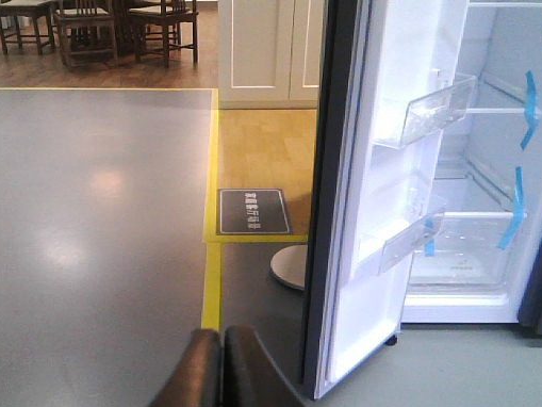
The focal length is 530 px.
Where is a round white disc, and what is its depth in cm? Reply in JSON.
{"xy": [289, 267], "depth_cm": 178.1}
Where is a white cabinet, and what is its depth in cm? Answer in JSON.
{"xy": [271, 48], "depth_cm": 363.1}
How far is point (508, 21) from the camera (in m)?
1.491
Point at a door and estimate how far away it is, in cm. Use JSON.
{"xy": [361, 192], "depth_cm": 98.9}
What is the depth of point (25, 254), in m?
1.959
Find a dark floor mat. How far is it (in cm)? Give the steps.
Position in the image: (253, 209)
Edge pixels: (218, 212), (286, 212)
Apparent size = 286 - 218 = 68 px
Actual size ~ 28.8 cm
Depth = focal length * actual size / apparent size = 530 * 28.8 / 68 = 224.5 cm
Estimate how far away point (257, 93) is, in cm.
377.4
